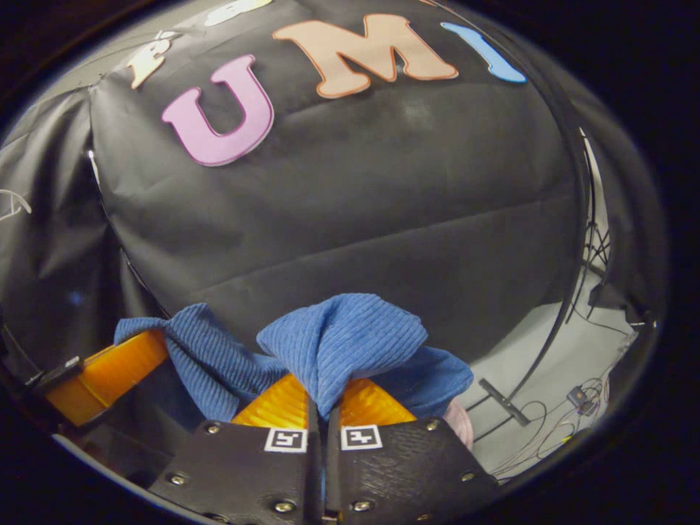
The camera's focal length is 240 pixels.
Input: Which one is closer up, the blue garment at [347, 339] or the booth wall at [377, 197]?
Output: The blue garment
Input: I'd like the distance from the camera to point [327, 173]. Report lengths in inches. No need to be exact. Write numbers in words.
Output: Sixteen inches
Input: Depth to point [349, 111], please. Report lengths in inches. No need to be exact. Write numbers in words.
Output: Fourteen inches
